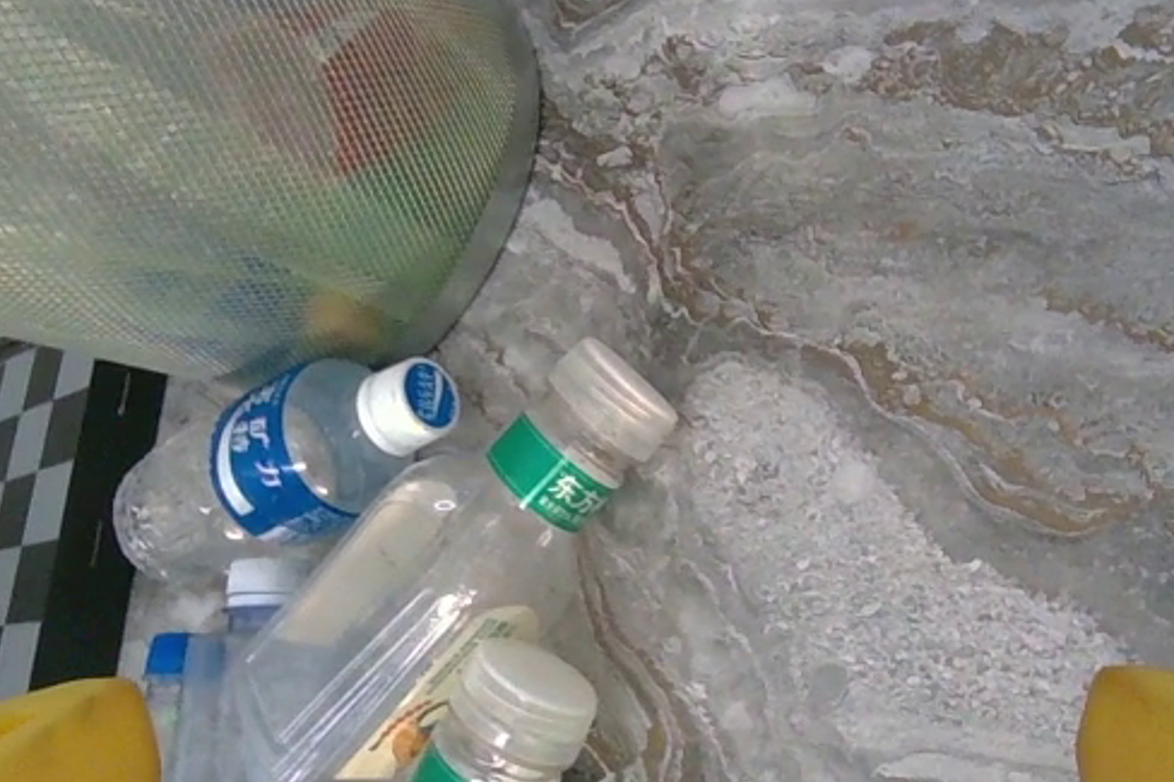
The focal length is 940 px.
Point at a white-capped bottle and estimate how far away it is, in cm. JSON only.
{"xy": [458, 561], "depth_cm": 27.8}
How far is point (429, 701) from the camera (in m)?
0.276
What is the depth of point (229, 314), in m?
0.331
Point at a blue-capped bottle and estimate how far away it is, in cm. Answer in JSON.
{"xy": [294, 460], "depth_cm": 32.5}
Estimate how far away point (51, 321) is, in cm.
30.5
